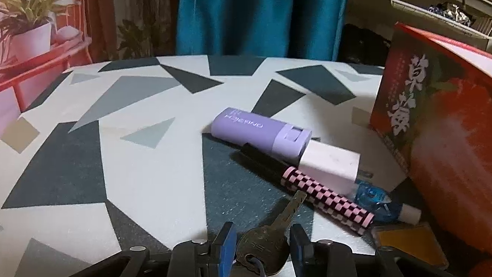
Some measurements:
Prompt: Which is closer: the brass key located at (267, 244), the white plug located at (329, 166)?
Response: The brass key

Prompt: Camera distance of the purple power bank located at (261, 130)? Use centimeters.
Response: 25.5 centimeters

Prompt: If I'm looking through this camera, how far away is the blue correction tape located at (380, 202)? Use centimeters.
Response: 20.4 centimeters

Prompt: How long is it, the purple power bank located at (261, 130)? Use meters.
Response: 0.092 meters

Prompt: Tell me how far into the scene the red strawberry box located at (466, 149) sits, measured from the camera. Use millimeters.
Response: 177 millimeters

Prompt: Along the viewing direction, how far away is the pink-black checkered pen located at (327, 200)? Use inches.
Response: 8.1 inches

